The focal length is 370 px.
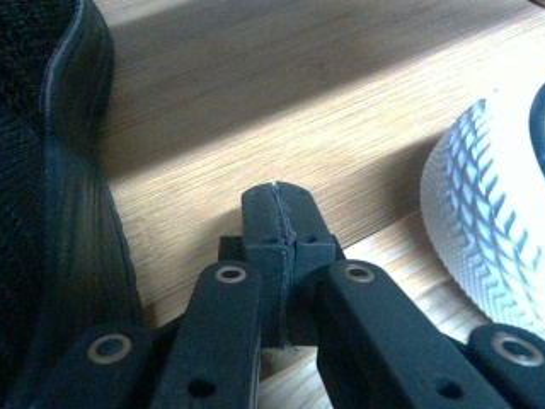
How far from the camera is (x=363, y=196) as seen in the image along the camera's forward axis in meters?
0.12

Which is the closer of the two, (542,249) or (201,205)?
(542,249)

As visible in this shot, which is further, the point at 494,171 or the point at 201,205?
the point at 201,205

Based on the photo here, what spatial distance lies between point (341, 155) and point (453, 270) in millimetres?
52

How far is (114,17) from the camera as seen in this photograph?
177 mm

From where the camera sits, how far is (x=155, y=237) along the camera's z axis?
0.11m

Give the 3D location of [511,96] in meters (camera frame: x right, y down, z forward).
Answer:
(0.059, -0.027, 0.097)

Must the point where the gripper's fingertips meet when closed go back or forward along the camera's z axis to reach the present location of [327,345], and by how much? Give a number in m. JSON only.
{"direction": "back", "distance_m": 0.042}

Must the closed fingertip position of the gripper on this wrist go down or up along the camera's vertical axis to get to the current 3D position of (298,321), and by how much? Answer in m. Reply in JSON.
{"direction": "down", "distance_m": 0.018}

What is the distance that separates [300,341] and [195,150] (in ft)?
0.26

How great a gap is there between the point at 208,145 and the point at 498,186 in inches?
3.48

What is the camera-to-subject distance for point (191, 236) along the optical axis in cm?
11.3

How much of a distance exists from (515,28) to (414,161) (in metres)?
0.09

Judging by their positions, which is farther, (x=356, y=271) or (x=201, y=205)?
(x=201, y=205)

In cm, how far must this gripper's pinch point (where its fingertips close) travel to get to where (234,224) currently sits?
1.2

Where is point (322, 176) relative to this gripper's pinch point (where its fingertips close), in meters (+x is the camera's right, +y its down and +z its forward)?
(0.017, -0.016, 0.013)

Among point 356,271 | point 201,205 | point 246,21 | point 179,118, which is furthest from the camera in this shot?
point 246,21

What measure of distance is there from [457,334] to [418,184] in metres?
0.05

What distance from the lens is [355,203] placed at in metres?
0.12

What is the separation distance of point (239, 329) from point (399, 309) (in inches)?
1.02

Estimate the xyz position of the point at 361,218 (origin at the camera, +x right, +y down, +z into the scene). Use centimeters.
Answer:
(2.7, 0.4, 11.7)

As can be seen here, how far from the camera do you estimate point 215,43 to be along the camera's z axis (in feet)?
0.54

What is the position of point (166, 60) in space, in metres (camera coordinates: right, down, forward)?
(-0.047, -0.064, 0.159)

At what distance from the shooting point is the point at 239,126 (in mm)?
138

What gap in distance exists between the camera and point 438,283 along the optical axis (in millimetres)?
108

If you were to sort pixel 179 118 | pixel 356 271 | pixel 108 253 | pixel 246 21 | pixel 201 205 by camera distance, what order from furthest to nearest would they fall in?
pixel 246 21
pixel 179 118
pixel 201 205
pixel 108 253
pixel 356 271

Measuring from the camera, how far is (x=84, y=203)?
0.306ft
